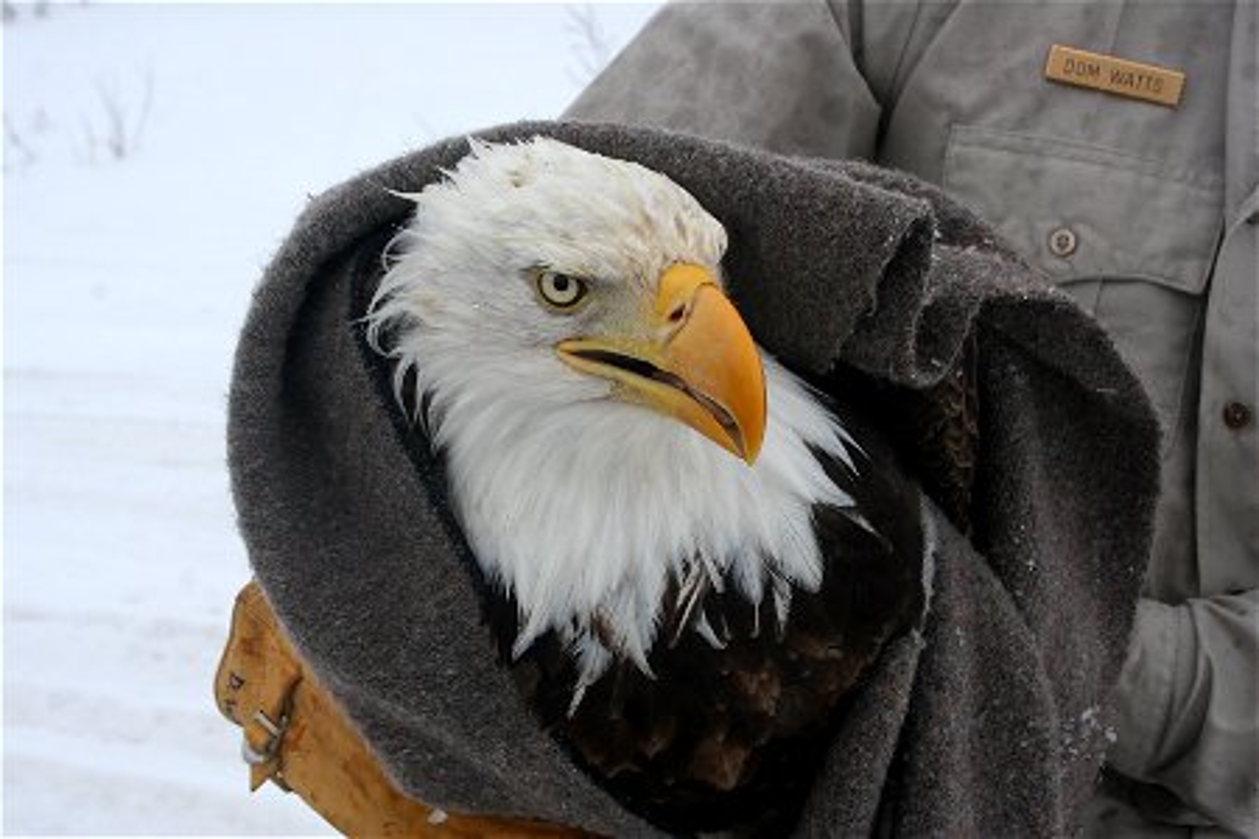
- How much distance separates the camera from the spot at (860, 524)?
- roughly 80 cm
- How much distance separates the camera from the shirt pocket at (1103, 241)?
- roughly 96 cm
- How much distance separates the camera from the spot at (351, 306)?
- roughly 80 cm
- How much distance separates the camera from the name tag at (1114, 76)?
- roughly 95 cm
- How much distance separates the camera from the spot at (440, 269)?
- roughly 77 cm
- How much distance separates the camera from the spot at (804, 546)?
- roughly 79 cm
